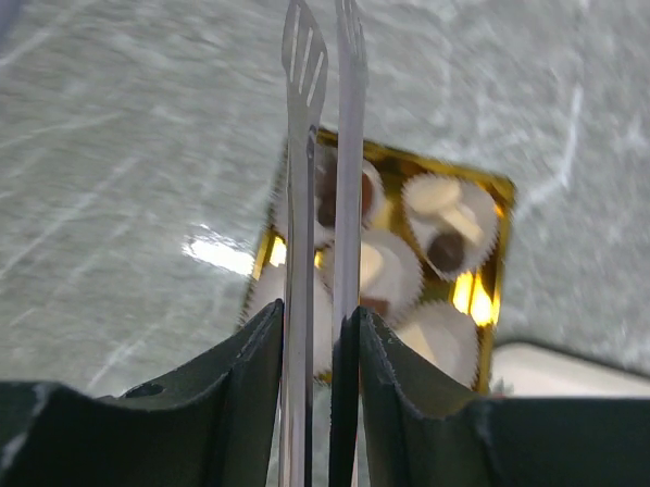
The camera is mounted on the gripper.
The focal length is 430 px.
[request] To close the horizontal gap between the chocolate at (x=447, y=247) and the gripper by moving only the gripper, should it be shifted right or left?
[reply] right
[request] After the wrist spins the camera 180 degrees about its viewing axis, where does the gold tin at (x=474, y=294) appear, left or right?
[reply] left
